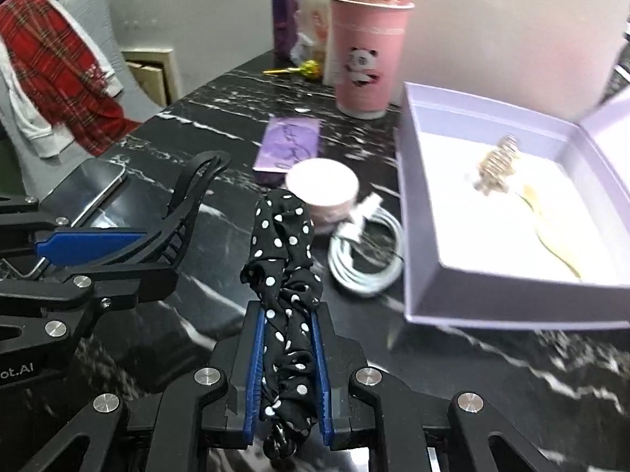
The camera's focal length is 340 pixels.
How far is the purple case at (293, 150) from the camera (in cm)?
30.4
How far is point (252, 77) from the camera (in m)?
0.444
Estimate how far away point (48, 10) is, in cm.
56.9
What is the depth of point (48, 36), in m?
0.586
